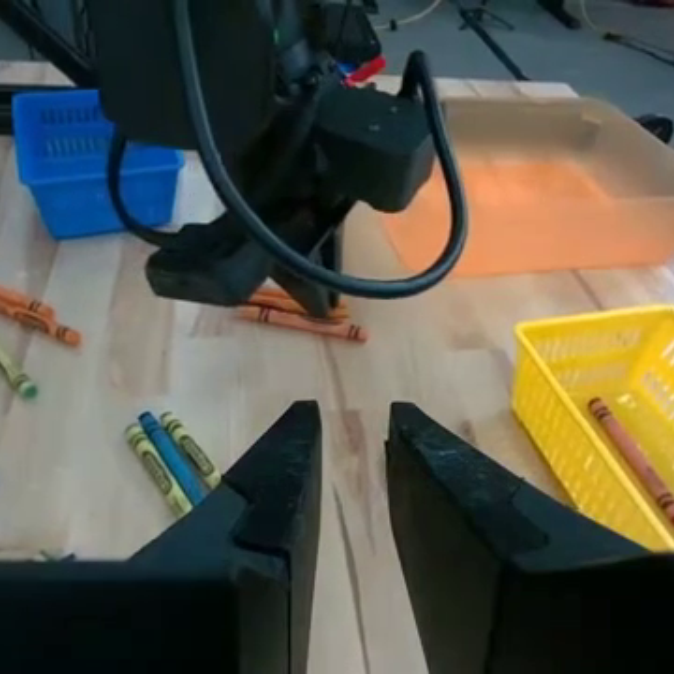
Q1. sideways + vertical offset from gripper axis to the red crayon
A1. right 17.5 centimeters, down 12.6 centimeters

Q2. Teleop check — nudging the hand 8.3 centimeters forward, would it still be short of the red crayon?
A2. yes

